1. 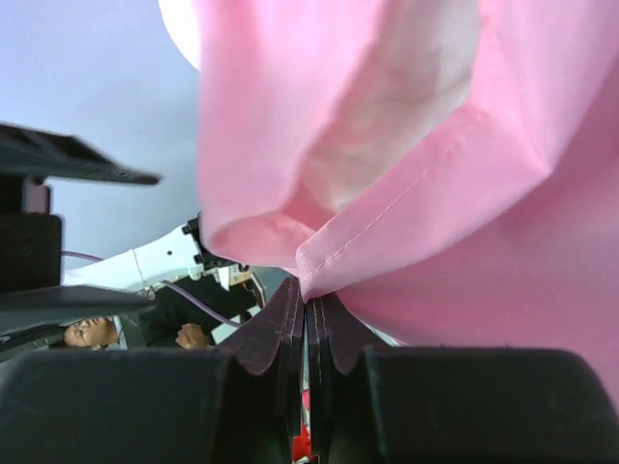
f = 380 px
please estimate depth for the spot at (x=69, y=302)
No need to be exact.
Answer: 16 centimeters
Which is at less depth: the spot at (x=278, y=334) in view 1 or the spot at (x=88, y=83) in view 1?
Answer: the spot at (x=278, y=334) in view 1
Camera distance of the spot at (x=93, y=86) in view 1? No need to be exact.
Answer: 65 centimeters
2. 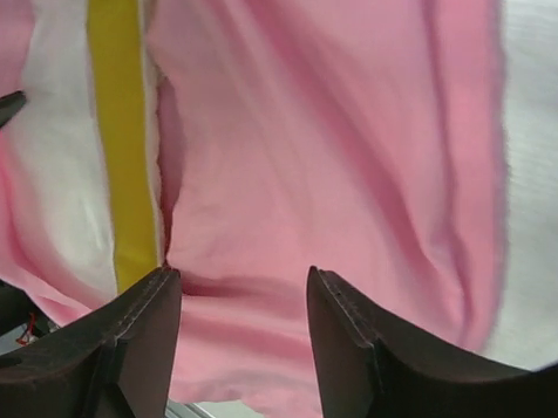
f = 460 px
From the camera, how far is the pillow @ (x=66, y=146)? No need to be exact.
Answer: 30 centimeters
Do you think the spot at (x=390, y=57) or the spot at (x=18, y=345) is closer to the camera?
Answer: the spot at (x=390, y=57)
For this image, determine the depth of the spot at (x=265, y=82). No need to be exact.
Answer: 27 centimeters
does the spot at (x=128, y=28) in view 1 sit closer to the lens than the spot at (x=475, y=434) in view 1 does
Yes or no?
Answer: no
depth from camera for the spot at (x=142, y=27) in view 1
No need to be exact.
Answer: 63 centimeters
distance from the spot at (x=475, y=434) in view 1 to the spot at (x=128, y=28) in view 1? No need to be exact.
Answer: 76 centimeters
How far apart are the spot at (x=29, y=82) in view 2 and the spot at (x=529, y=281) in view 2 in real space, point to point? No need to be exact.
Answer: 31 centimeters
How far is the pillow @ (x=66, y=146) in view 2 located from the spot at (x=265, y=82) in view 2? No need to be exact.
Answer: 14 centimeters
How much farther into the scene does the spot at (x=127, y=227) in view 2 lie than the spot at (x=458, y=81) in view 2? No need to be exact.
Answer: 12 centimeters
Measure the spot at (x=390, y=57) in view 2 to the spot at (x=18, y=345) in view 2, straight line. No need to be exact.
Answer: 65 centimeters
